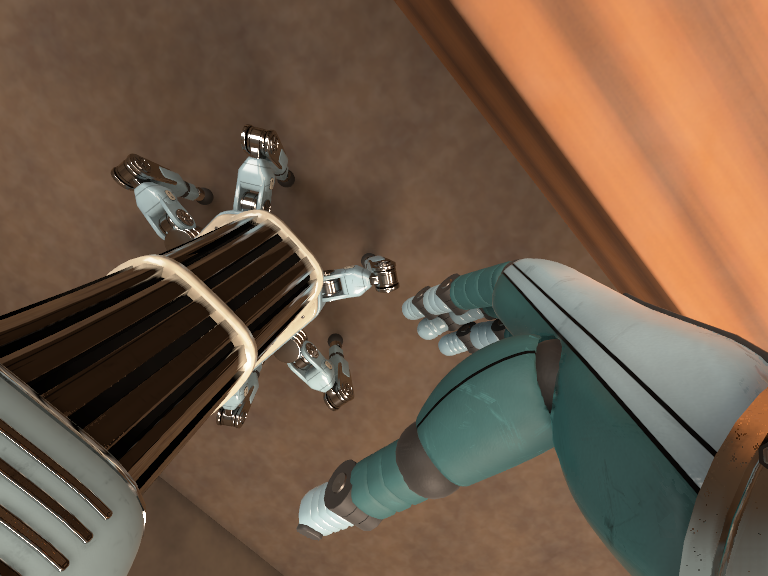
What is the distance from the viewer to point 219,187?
3.256 ft

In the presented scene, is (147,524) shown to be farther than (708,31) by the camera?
Yes

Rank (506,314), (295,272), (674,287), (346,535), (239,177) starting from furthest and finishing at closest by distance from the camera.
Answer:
(346,535)
(239,177)
(295,272)
(674,287)
(506,314)

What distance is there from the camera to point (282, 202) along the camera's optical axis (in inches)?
39.18

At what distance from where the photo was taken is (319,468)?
4.107ft

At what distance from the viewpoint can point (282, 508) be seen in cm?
131.3

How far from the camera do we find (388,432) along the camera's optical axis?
1.194 metres

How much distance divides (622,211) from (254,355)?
1.619 feet

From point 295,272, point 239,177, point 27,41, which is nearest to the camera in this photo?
point 295,272

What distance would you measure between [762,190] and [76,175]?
136.9 cm

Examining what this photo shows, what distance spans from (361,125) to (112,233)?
31.26 inches

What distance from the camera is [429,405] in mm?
87

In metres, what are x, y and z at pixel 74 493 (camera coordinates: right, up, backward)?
(-0.213, -0.141, -0.245)

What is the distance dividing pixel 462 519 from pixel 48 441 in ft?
4.474

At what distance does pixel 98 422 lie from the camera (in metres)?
0.324

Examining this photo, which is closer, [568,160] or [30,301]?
[568,160]

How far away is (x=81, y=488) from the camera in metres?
0.249

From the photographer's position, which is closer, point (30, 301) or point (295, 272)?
point (295, 272)

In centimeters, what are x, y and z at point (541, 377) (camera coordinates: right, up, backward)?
(3.2, -1.8, -7.3)

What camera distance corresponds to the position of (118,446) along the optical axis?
349 mm

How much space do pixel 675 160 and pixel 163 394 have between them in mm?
480

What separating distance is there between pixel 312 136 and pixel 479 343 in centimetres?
91.2

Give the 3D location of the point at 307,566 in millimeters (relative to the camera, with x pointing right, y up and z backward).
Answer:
(-299, -1088, -1390)
